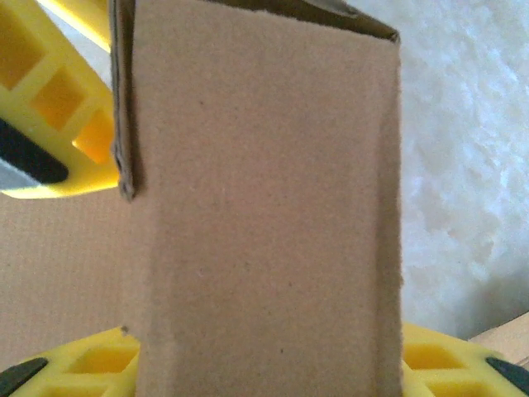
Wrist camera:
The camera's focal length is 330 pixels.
the brown cardboard box at [252, 248] alignment move from the gripper's centerline: 0.3 cm to the left, 4.4 cm up
range to the brown cardboard box at [252, 248]: 5.1 cm
